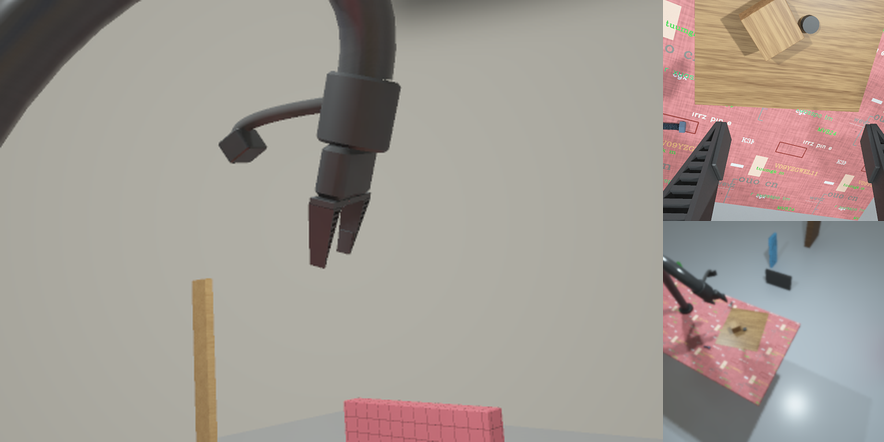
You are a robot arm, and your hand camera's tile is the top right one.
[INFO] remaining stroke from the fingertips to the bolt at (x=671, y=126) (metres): 0.15
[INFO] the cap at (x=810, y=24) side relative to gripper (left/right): right
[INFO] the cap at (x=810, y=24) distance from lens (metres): 0.34
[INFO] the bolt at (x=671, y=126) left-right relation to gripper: left
